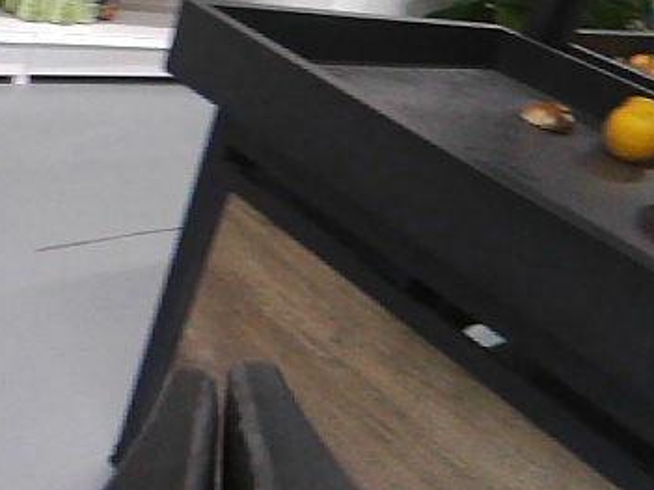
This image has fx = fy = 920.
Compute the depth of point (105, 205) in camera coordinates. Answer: About 219.5 centimetres.
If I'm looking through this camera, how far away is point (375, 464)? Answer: I'd say 108.5 centimetres.
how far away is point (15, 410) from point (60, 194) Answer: It's about 82.4 centimetres.
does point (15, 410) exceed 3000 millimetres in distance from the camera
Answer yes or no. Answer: no
